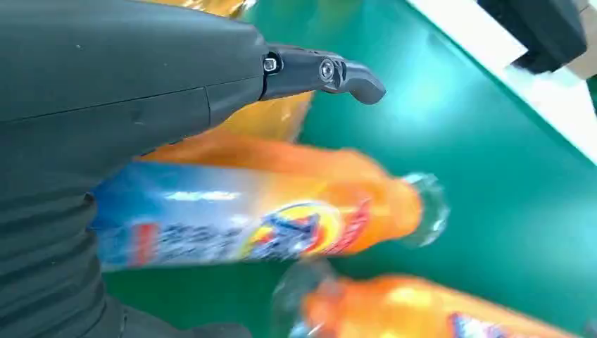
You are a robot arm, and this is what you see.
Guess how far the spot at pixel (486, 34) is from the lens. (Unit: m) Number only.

0.498

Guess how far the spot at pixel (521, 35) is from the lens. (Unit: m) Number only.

0.538

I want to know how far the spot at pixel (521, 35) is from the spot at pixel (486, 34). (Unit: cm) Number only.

9.8

